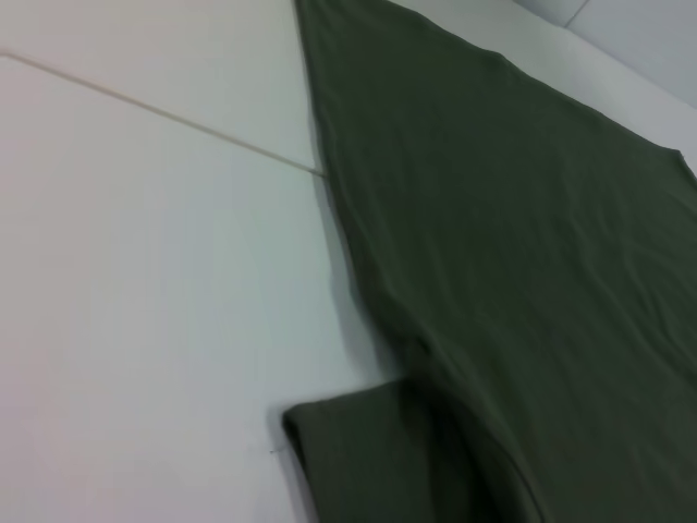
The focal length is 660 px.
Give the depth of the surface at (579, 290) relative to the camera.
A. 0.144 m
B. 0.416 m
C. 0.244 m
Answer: B.
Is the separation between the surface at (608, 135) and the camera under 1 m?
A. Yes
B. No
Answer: A.
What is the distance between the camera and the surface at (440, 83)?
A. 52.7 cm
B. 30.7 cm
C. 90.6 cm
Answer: A.
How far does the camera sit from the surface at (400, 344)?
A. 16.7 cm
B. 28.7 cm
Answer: B.
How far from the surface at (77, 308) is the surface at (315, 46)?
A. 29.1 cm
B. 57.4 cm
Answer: A.
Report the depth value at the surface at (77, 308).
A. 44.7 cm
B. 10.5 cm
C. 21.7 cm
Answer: C.
